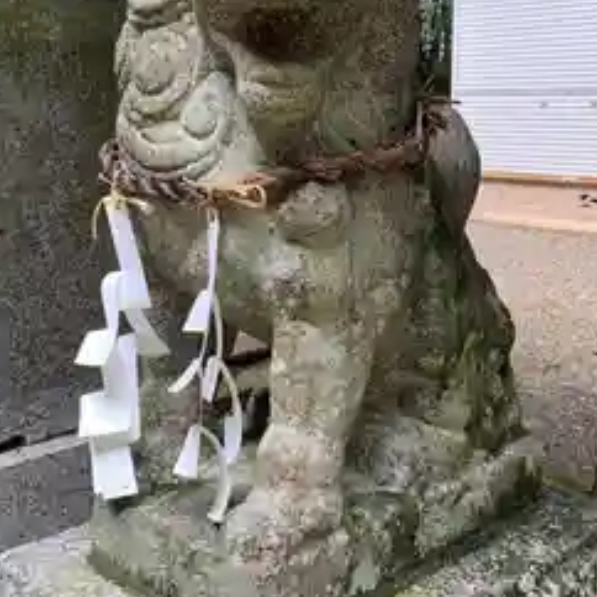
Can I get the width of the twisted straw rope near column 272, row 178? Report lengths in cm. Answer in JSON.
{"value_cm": 3.1}

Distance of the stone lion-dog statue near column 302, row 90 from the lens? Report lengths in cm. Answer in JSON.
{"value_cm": 142.9}

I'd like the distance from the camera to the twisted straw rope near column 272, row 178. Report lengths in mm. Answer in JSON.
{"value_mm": 1454}

